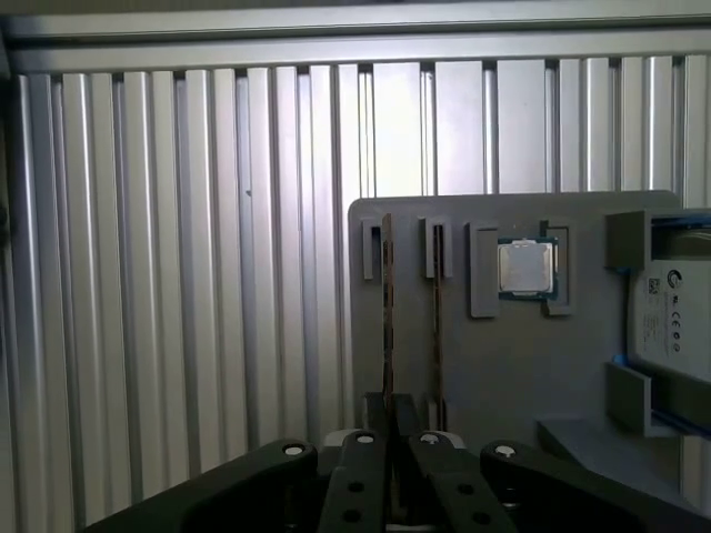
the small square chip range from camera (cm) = 26.3
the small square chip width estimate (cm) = 3.3
